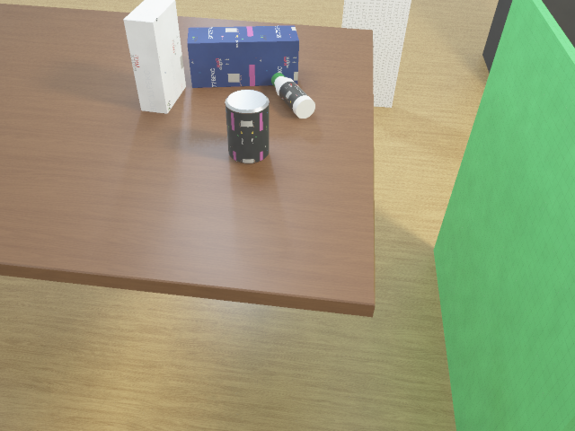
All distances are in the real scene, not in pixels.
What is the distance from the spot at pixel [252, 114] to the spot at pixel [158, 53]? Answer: approx. 24.7 cm
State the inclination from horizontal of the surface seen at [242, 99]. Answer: approx. 0 degrees
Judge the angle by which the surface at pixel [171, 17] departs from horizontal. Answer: approx. 90 degrees
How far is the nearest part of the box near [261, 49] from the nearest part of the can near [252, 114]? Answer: approx. 21.2 cm
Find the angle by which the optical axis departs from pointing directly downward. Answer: approx. 47 degrees
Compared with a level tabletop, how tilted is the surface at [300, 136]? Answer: approx. 0 degrees
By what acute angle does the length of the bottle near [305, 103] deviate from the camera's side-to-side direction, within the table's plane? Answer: approx. 64 degrees
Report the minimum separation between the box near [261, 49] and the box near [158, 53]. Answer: approx. 1.4 cm
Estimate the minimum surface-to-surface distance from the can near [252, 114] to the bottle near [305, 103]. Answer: approx. 10.6 cm
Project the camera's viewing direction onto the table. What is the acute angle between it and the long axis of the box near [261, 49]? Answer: approx. 83 degrees
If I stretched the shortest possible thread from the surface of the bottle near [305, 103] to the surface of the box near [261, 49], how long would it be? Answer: approx. 0.8 cm
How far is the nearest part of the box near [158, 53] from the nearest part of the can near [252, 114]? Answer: approx. 17.7 cm
